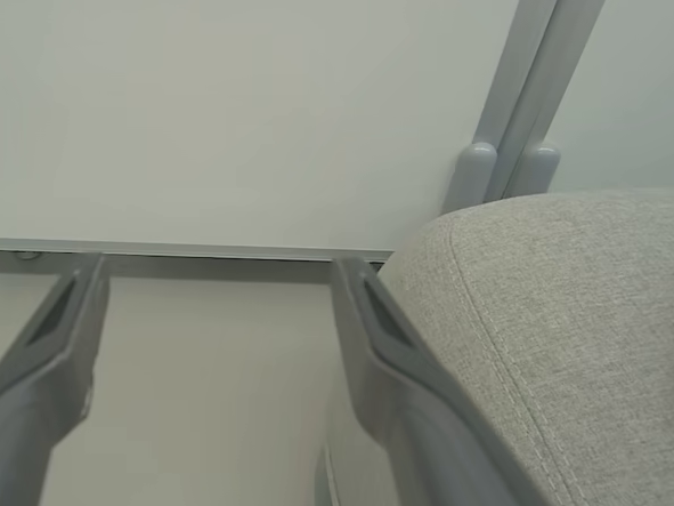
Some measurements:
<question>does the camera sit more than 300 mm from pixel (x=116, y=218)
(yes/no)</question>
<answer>yes</answer>
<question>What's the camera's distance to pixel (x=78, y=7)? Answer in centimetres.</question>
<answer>47.7 cm, roughly.</answer>
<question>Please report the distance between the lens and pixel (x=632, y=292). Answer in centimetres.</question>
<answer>30.9 cm from the camera.</answer>
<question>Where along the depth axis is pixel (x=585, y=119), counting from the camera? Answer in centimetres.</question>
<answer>That's 65.6 cm.</answer>
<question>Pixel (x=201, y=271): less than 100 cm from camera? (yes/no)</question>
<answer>yes</answer>
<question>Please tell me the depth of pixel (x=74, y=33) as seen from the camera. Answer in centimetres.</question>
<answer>49.2 cm from the camera.</answer>
